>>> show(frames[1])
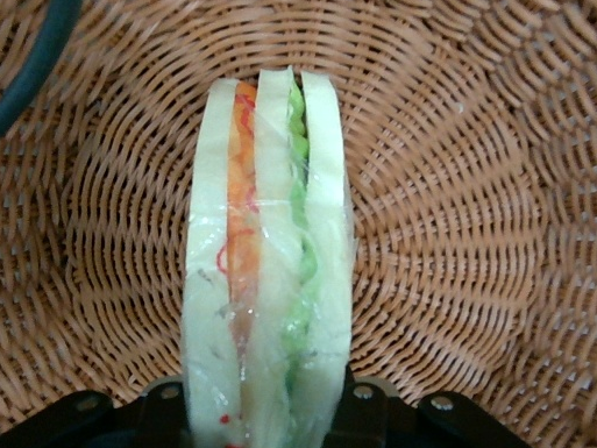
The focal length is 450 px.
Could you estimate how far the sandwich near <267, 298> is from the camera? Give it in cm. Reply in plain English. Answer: The camera sees the sandwich near <267, 298> at a depth of 12 centimetres.
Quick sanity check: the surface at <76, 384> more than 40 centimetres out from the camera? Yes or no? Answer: no
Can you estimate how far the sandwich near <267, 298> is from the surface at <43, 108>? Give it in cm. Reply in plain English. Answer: From the surface at <43, 108> to the sandwich near <267, 298> it is 13 centimetres.
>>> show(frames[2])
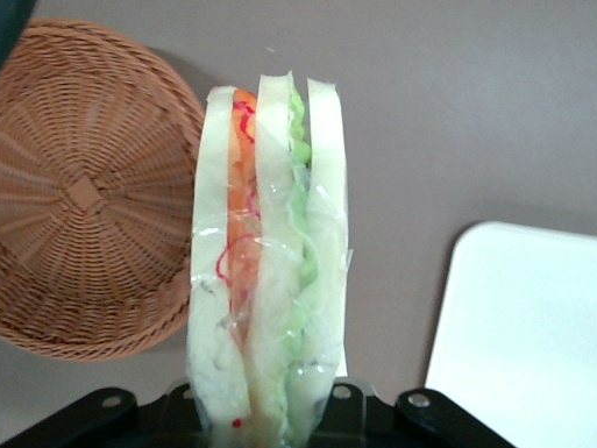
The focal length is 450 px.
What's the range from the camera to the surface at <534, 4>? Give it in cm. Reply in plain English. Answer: The range from the camera to the surface at <534, 4> is 36 centimetres.
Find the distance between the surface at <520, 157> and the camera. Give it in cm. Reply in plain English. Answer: Along the camera's viewing axis, the surface at <520, 157> is 39 centimetres out.
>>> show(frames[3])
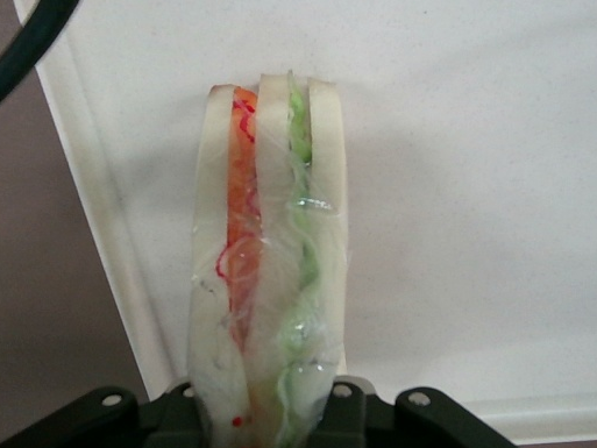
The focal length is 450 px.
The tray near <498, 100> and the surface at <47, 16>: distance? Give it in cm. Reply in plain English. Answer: The surface at <47, 16> lies at a distance from the tray near <498, 100> of about 18 centimetres.
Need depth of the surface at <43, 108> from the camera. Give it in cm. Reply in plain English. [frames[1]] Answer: The photo places the surface at <43, 108> at a depth of 18 centimetres.
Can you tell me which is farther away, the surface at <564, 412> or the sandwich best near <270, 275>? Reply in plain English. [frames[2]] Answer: Between the surface at <564, 412> and the sandwich best near <270, 275>, the one lying at greater depth is the surface at <564, 412>.
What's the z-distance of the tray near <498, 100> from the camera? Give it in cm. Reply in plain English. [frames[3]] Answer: The depth at the tray near <498, 100> is 18 centimetres.
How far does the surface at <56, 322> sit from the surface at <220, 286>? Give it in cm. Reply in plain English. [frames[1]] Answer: distance from the surface at <220, 286> to the surface at <56, 322> is roughly 13 centimetres
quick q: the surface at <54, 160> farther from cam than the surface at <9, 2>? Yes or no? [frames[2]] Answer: yes
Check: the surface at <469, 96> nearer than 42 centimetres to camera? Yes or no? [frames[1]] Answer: yes
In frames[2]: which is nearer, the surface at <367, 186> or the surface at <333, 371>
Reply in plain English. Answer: Comparing the surface at <367, 186> and the surface at <333, 371>, the smaller distance from the camera belongs to the surface at <333, 371>.
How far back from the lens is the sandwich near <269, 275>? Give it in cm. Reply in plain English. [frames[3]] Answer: The depth of the sandwich near <269, 275> is 13 centimetres.
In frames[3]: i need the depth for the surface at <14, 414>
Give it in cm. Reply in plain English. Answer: The camera sees the surface at <14, 414> at a depth of 27 centimetres.
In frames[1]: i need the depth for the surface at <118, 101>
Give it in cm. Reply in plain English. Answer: The distance between the lens and the surface at <118, 101> is 19 centimetres.
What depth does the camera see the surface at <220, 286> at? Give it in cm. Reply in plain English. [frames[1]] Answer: From where the picture was taken, the surface at <220, 286> is about 12 centimetres away.
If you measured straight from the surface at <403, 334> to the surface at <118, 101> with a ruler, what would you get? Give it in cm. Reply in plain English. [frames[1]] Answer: Taking depth into account, the surface at <403, 334> and the surface at <118, 101> are 16 centimetres apart.
